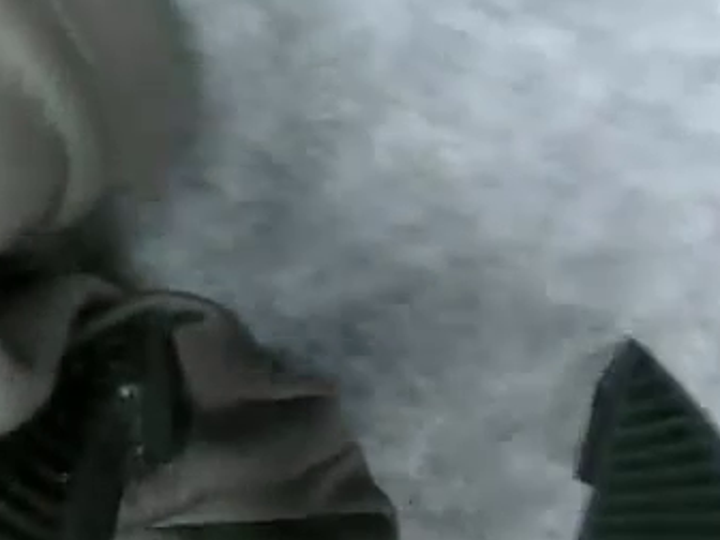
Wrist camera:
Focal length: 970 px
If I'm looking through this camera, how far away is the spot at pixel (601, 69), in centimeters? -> Approx. 10.5 centimeters.
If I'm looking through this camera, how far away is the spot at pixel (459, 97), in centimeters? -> Approx. 10.6 centimeters.
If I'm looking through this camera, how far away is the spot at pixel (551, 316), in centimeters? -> Approx. 12.3 centimeters.
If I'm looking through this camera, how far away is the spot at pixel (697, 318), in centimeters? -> Approx. 12.4 centimeters.
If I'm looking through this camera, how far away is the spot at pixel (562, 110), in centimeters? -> Approx. 10.8 centimeters.
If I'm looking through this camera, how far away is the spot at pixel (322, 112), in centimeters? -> Approx. 10.7 centimeters.
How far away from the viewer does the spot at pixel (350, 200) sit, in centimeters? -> Approx. 11.4 centimeters.
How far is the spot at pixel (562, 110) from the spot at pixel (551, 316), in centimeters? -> Approx. 2.8 centimeters.
